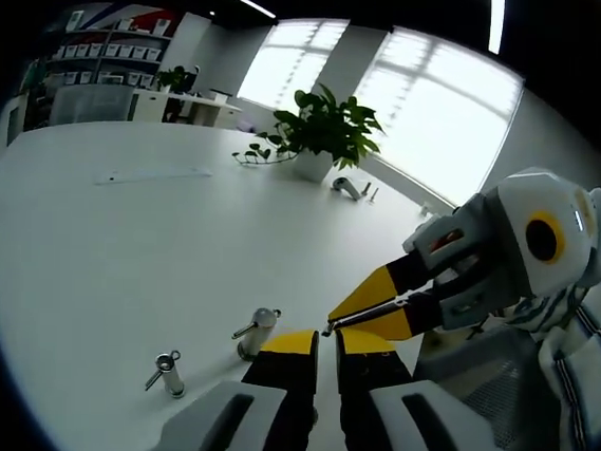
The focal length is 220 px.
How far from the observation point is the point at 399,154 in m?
2.116

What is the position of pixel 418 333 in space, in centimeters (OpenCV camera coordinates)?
(7.0, 6.5, 10.9)

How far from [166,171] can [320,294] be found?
0.428m

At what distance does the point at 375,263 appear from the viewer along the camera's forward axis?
1.523ft

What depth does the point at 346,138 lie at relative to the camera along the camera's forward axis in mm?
740

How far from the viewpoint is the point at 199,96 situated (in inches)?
108.58

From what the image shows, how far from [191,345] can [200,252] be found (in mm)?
140

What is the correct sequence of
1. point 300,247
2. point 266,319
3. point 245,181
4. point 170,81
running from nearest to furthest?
point 266,319
point 300,247
point 245,181
point 170,81

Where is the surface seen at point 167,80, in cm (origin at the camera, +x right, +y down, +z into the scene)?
(-182.1, -190.5, 210.4)

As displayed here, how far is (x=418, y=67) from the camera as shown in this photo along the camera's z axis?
1.790m

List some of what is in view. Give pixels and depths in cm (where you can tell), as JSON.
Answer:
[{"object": "thin silver wire cotter pin", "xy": [349, 317]}, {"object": "fitted metal pin", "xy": [252, 338], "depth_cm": 17.2}]

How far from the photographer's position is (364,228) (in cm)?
62.7

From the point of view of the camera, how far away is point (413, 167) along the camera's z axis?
2.061 metres

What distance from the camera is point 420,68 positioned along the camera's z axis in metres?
1.780

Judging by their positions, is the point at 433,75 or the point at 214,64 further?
the point at 214,64

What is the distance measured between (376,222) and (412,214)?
54.4 centimetres

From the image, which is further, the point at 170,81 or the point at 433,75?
the point at 170,81

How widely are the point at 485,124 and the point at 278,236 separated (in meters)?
2.456
